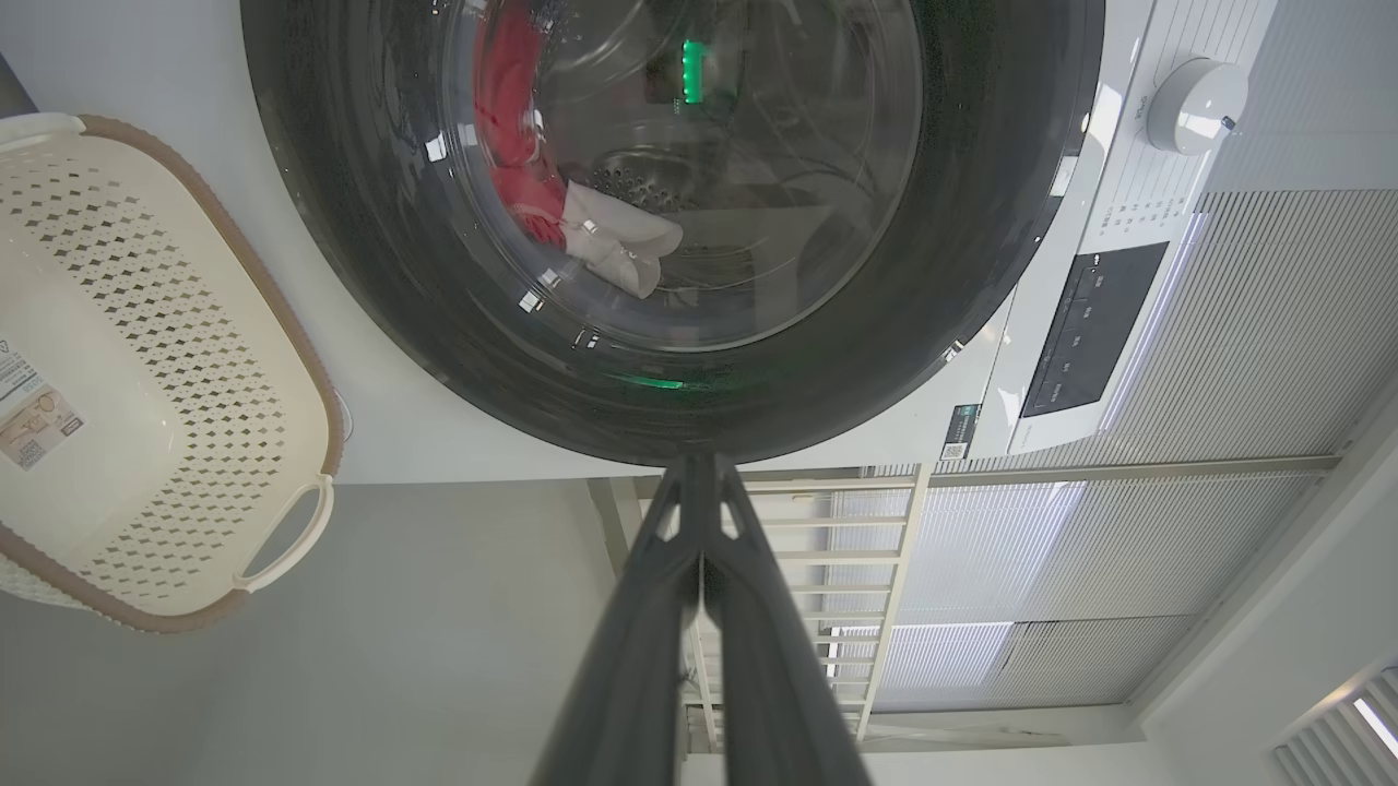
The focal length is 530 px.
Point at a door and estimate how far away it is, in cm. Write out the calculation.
Position in the image: (362, 263)
Edge pixels: (311, 233), (1045, 233)
Apparent size = 1045 - 311 = 734 px
True size: about 48.1 cm
Distance from the camera = focal length * true size / apparent size = 530 * 48.1 / 734 = 34.7 cm
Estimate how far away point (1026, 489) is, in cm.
179.9
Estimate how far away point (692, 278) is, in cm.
47.9
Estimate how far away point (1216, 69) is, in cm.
30.6
